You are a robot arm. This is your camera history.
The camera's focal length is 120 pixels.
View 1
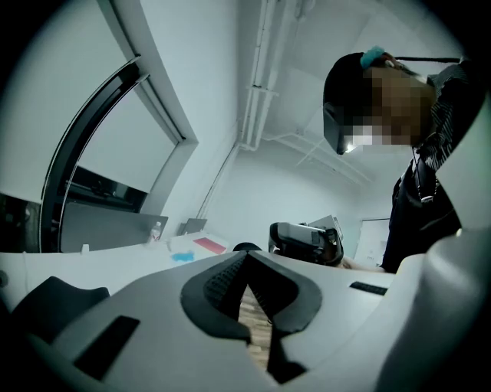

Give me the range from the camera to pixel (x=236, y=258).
9 centimetres

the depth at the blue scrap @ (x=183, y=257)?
68 centimetres

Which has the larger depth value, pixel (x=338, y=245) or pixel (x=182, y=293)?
pixel (x=338, y=245)

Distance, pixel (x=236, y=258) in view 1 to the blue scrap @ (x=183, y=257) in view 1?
81 centimetres

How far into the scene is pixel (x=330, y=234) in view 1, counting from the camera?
19 centimetres

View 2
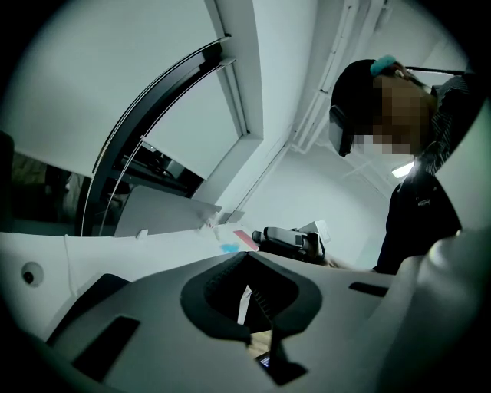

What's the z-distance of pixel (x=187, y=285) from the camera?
5 centimetres

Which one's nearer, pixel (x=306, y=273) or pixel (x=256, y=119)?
pixel (x=306, y=273)

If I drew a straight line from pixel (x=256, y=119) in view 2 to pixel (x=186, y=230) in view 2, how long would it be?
127 centimetres

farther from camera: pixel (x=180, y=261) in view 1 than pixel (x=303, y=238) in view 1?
yep

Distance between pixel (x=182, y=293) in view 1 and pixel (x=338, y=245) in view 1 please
24 centimetres

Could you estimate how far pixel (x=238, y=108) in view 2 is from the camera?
100 centimetres

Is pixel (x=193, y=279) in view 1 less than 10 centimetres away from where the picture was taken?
yep

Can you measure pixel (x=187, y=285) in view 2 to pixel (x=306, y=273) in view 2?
7 centimetres

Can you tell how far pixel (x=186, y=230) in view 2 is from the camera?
78 centimetres

